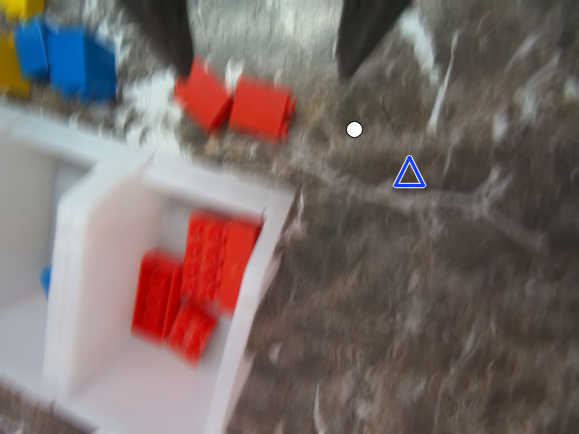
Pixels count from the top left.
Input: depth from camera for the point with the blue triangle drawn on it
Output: About 7.6 inches
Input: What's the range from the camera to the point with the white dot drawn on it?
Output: About 7.6 inches
